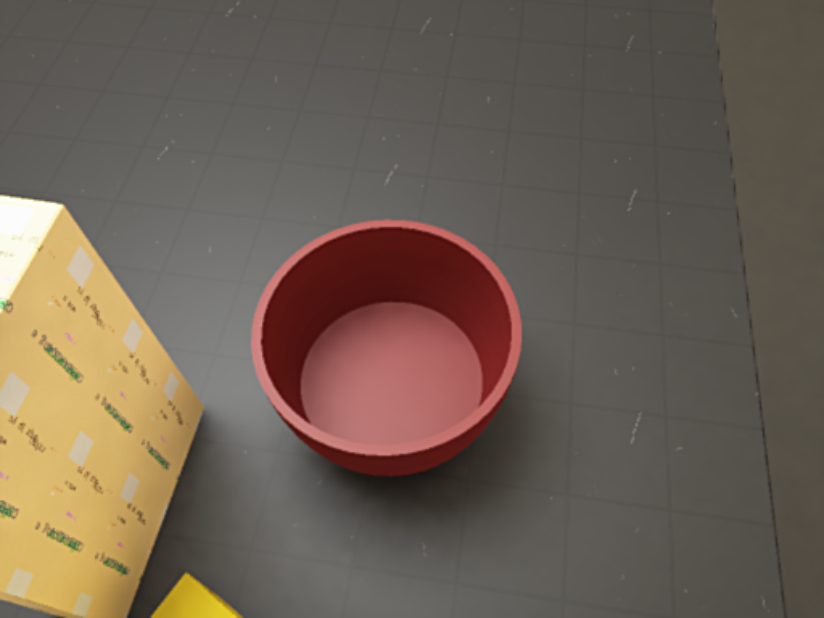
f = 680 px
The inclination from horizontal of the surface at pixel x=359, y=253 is 85°.
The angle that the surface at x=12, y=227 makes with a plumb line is 90°.
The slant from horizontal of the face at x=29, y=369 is 90°.
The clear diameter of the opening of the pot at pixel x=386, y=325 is 0.12 metres.
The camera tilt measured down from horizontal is 58°.
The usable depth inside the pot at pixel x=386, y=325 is 0.06 metres.
